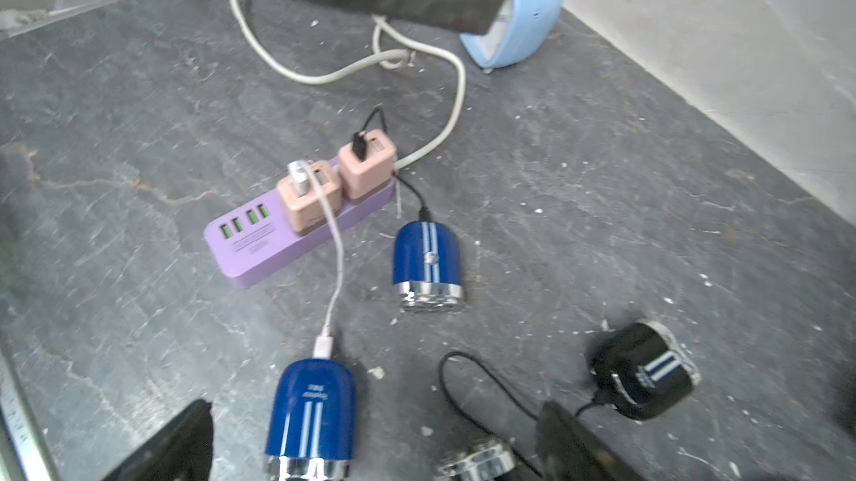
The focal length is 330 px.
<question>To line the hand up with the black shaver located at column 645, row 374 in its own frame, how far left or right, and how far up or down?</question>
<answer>It's 197 millimeters right and 118 millimeters down.</answer>
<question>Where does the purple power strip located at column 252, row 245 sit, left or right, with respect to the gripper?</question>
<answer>Left, that's it.</answer>
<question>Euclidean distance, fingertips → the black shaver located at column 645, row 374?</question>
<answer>Distance is 257 millimeters.</answer>
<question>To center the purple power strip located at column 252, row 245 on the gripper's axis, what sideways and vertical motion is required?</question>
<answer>Move 99 millimeters left and 39 millimeters down.</answer>
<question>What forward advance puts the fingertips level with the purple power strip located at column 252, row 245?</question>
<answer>157 millimeters from the fingertips.</answer>
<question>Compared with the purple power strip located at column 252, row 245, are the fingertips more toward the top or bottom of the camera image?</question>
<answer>The fingertips are nearer the bottom of the camera image than the purple power strip located at column 252, row 245.</answer>
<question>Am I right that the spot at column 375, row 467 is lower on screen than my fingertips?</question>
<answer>Yes.</answer>
